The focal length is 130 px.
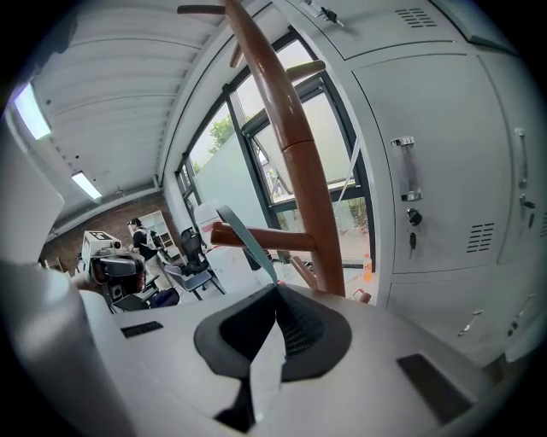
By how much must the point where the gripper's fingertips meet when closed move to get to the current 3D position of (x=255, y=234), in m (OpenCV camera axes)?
(-0.010, -0.042, 0.004)

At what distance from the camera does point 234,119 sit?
1.146 meters

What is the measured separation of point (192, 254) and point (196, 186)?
4.367ft

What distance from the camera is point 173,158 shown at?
2.149 meters

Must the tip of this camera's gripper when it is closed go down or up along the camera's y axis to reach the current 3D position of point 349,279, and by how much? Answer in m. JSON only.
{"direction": "down", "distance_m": 0.441}

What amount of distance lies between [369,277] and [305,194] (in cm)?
113.3

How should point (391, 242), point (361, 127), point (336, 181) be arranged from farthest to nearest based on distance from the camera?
point (336, 181), point (391, 242), point (361, 127)

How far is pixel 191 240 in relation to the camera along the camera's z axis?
6.757ft

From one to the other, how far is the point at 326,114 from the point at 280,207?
95.7 cm

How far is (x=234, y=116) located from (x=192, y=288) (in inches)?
87.32

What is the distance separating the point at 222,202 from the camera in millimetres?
1893

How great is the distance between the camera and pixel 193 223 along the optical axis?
307.3cm

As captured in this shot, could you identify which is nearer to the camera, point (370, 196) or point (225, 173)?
point (370, 196)

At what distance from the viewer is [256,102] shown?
106.6 centimetres

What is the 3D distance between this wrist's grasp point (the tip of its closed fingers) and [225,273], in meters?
1.297

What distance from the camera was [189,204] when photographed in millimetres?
2950

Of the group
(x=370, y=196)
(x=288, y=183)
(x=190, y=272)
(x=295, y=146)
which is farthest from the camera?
(x=190, y=272)

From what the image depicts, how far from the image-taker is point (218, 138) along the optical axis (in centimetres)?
154.0

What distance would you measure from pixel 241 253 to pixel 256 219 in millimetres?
450

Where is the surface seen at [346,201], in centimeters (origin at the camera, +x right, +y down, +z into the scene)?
(60.1, -16.2, 99.3)

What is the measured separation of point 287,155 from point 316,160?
2.6 cm

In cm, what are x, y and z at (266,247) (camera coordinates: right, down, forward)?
(-0.7, 2.3, 10.9)

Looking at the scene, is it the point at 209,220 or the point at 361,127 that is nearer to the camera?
the point at 361,127

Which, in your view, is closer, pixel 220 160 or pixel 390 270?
pixel 390 270

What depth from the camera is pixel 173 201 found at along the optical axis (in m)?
2.795

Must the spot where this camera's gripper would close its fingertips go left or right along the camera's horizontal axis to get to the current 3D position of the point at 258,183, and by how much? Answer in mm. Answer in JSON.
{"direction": "left", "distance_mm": 163}

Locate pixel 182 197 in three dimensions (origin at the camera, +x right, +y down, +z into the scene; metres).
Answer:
(-2.405, -0.615, 2.908)
